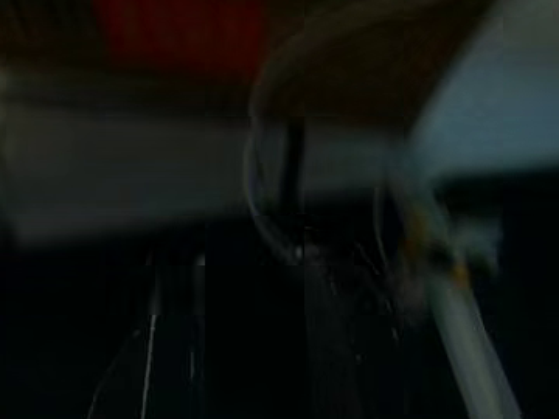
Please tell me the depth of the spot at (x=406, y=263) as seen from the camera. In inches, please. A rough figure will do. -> 34 inches
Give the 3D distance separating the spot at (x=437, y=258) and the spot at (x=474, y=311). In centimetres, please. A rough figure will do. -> 8 centimetres
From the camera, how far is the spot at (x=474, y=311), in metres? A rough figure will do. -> 0.85 metres
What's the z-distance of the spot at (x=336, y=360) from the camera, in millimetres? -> 86 millimetres
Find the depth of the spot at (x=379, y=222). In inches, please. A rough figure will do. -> 35 inches
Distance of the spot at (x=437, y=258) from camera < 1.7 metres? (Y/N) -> Y
